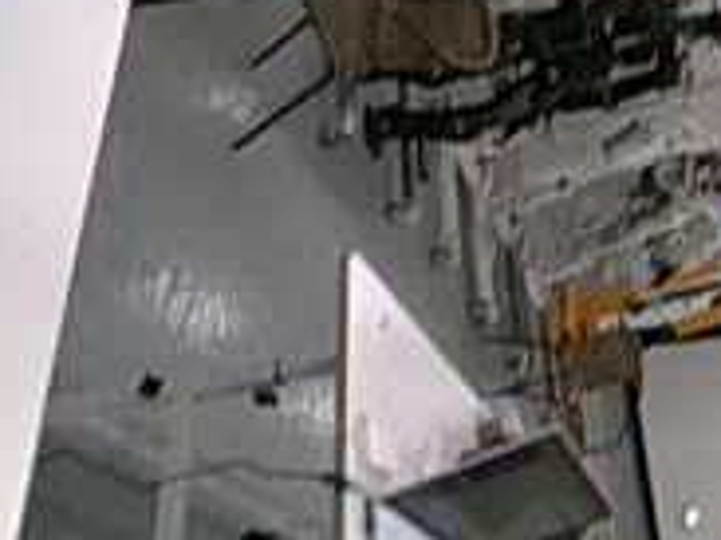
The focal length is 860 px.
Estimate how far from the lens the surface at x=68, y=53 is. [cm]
54.6cm.
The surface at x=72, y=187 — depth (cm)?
52.7cm.
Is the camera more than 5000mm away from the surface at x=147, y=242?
Nope.
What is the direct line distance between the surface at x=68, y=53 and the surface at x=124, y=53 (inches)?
61.2in.
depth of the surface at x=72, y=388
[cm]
164.3cm.
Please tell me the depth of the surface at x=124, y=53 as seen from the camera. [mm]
2002mm.
